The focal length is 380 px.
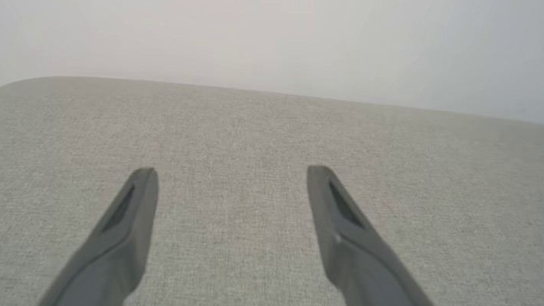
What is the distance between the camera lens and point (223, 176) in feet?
1.08

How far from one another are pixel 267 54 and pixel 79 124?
1.262ft

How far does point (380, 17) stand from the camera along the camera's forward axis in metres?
0.66

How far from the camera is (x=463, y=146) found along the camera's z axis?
1.428ft

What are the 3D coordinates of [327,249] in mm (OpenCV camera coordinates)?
(12, 22, 86)

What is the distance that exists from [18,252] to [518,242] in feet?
1.22

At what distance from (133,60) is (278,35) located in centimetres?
26.1

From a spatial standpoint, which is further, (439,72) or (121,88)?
(439,72)

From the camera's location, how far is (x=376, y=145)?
0.41m

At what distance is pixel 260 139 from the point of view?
38.6 centimetres

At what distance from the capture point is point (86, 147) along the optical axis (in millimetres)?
343

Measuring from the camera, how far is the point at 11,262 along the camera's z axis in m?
0.23

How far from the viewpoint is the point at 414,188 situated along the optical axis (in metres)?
0.35

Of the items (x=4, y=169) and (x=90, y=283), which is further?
(x=4, y=169)

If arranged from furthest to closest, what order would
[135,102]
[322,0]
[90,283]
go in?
[322,0]
[135,102]
[90,283]

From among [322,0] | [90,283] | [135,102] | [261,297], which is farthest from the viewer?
[322,0]

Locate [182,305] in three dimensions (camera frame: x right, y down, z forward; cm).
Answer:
(-5.5, 9.3, 22.8)

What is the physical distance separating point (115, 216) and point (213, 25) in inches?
23.72

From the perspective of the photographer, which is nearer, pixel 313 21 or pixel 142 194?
pixel 142 194

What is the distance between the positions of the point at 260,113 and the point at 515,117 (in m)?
0.61

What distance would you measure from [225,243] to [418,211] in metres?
0.17

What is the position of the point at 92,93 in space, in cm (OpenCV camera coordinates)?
(-22.1, -7.3, 44.7)

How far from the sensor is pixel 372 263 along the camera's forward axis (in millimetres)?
76
